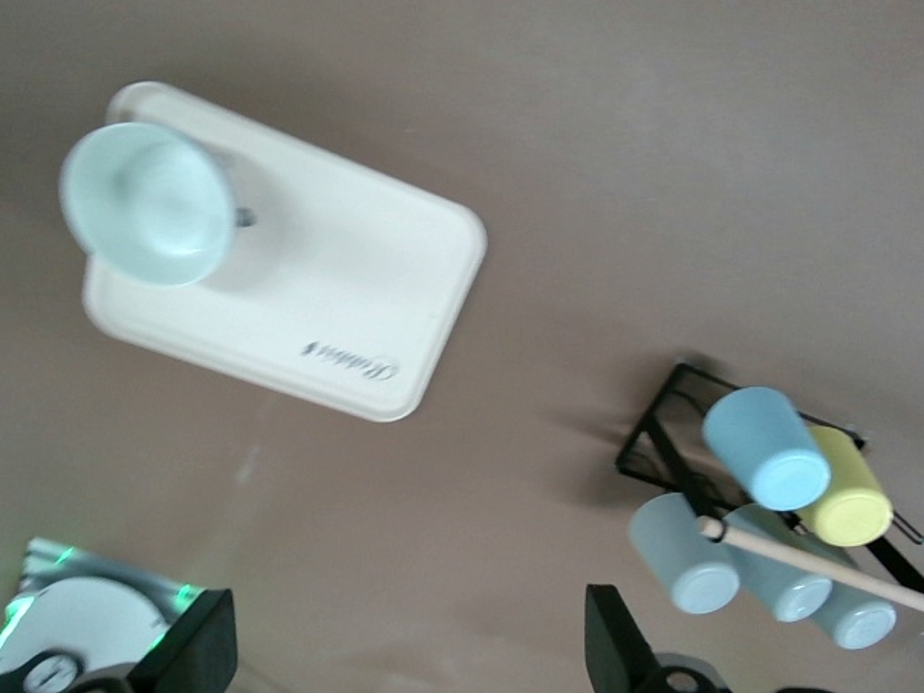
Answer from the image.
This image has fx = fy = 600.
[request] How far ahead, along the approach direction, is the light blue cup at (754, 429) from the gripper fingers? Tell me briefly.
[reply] 11.6 in more.
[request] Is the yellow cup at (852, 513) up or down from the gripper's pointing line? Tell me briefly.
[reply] It's down in the gripper's frame.
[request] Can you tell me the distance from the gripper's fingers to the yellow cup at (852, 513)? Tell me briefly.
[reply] It's 16.9 in.
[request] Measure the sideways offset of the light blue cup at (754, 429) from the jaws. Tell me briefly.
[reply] Probably 9.7 in to the right.
